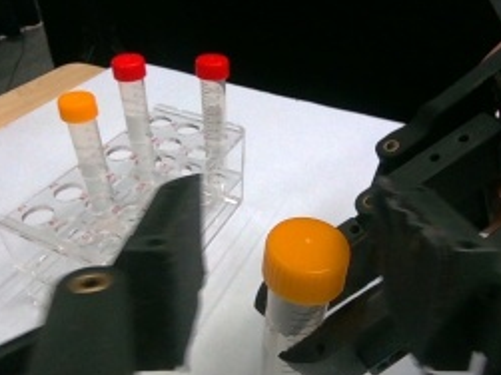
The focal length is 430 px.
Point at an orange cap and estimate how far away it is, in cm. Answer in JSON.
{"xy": [306, 248], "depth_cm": 10.5}
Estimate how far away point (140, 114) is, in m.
0.293
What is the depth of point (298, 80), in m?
0.992
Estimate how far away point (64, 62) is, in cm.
144.1
